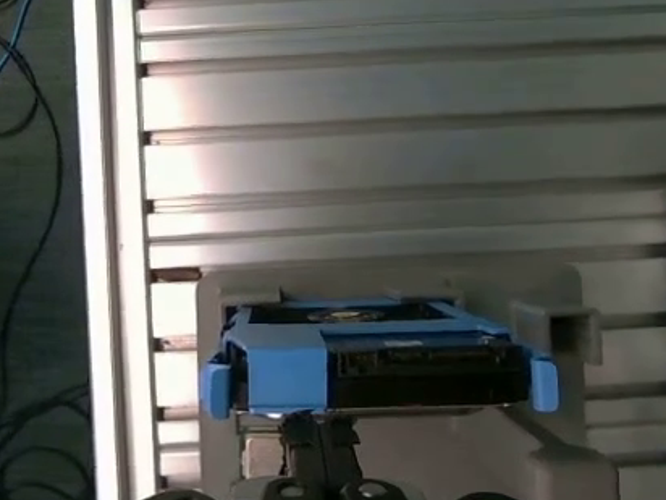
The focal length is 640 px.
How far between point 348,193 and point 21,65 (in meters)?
1.026

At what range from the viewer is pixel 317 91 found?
367 millimetres

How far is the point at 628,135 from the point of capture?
0.383 m

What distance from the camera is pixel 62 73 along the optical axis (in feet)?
3.771

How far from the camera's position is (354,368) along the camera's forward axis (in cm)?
21.6

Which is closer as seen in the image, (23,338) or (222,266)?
(222,266)

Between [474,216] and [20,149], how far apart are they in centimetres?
103.4

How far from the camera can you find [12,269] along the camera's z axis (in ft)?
3.773

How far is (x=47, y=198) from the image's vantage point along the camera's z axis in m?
1.153

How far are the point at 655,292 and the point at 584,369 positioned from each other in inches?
2.39

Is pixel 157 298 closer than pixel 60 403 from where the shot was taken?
Yes

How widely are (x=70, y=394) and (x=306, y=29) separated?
1015 millimetres

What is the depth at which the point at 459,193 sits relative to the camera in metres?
0.376

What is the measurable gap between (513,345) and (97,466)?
0.257m

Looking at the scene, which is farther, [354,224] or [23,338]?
[23,338]

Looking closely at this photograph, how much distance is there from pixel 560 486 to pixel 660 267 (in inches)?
7.93

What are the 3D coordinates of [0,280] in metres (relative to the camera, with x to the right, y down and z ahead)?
(-0.625, 0.059, 1.149)

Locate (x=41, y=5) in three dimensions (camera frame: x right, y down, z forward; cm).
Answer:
(-55.5, -46.4, 114.1)

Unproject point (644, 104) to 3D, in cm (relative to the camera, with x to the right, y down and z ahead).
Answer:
(17.9, -8.5, 38.4)

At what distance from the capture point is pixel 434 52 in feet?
1.219

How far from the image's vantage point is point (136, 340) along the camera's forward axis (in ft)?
1.187
